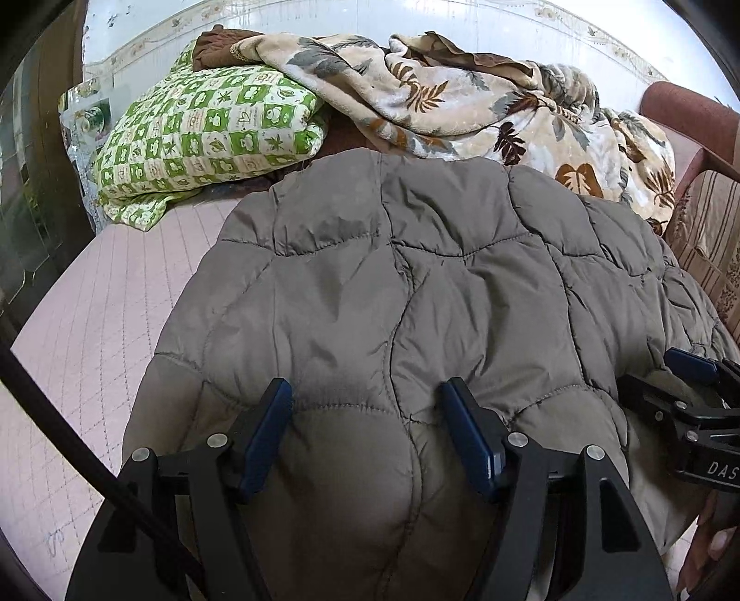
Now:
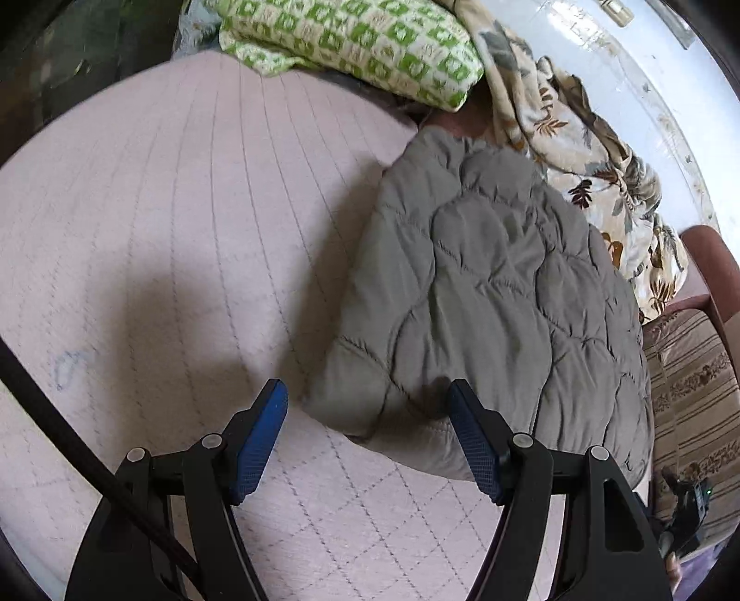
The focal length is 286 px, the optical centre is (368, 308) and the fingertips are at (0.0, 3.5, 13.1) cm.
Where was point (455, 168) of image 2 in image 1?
[266, 237]
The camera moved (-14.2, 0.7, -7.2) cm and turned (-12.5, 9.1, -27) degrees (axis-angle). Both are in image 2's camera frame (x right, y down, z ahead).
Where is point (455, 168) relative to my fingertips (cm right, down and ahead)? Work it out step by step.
In image 1: (266, 237)
Lens distortion: too large to triangulate
Estimated depth ≈ 22.9 cm
Right of the camera ≈ 7.9 cm
Down from the camera ≈ -12.7 cm
Offset = (right, down, depth) - fingertips = (7.9, -12.7, 22.9) - (0.0, 3.5, 13.1) = (7.9, -16.2, 9.8) cm
Between the fingers? no
